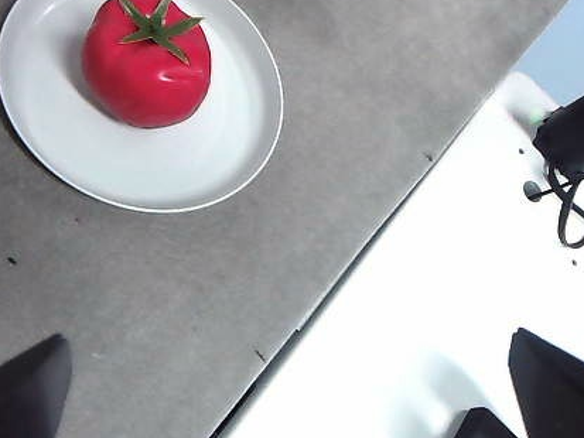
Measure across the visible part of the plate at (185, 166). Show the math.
Physical size ≈ 18.7 cm
Edges: (8, 18), (272, 150)
Apparent size = √((272 - 8)² + (150 - 18)²) = 295 px
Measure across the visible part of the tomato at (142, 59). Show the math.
Physical size ≈ 7.6 cm
Edges: (82, 59), (209, 59)
Apparent size = 209 - 82 = 127 px
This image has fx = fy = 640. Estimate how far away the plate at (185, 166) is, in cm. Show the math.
Depth = focal length · physical size / apparent size = 640 · 18.7 / 295 = 40.6 cm
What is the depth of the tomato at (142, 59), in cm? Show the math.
Depth = focal length · physical size / apparent size = 640 · 7.6 / 127 = 38.3 cm
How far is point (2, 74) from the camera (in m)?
0.385
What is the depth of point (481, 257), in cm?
51.0
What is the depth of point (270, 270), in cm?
43.3
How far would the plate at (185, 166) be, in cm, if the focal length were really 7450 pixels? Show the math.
Depth = focal length · physical size / apparent size = 7450 · 18.7 / 295 = 472.3 cm
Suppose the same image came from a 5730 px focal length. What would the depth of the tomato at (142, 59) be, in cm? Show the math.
Depth = focal length · physical size / apparent size = 5730 · 7.6 / 127 = 342.9 cm
